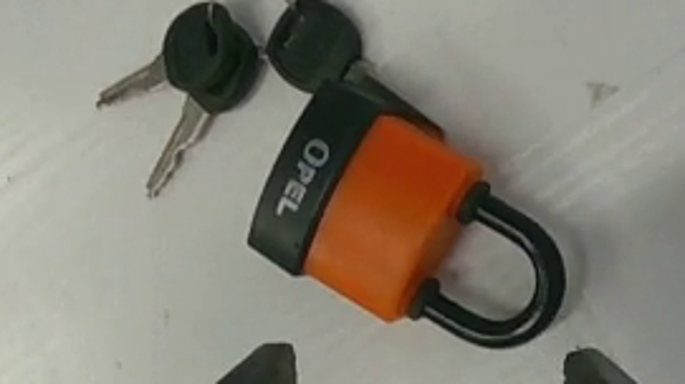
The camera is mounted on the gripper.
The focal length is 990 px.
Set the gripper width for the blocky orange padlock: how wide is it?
~41 mm

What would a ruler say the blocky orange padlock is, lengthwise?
~71 mm

